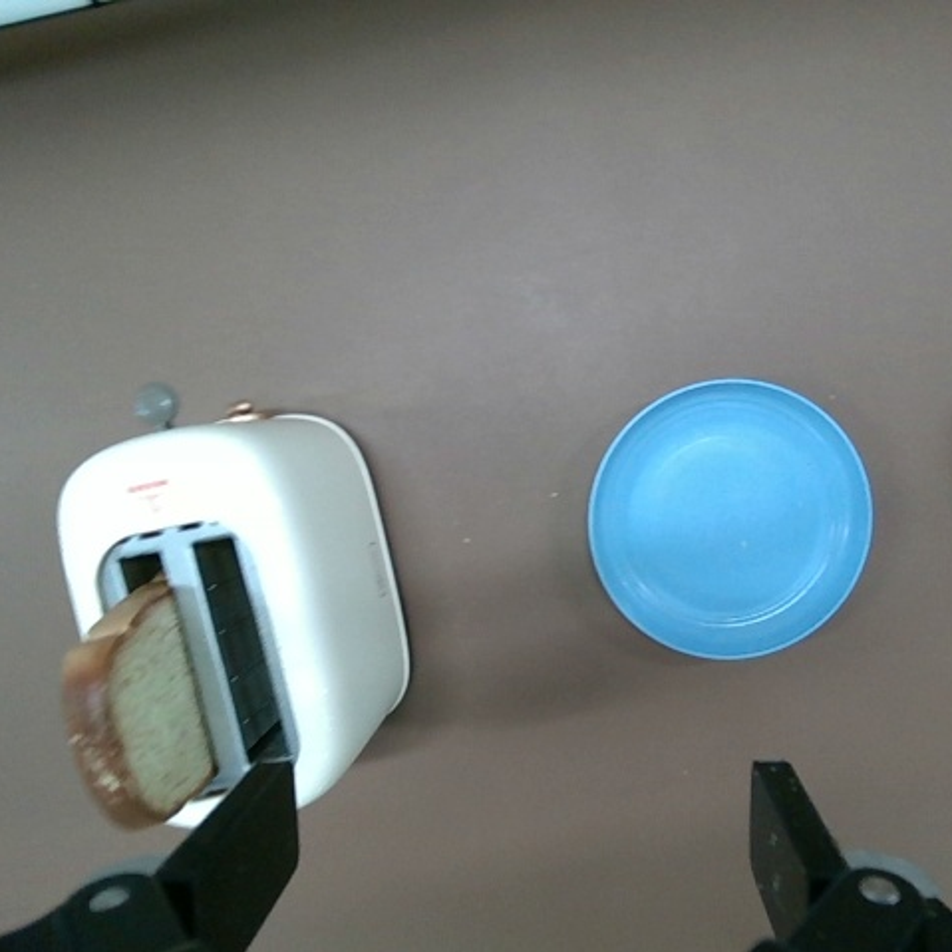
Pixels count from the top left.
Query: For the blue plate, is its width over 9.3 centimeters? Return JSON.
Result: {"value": true}
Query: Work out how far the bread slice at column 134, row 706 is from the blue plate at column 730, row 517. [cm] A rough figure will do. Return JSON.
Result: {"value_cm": 39}
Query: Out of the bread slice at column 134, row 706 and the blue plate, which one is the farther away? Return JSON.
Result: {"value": "blue plate"}
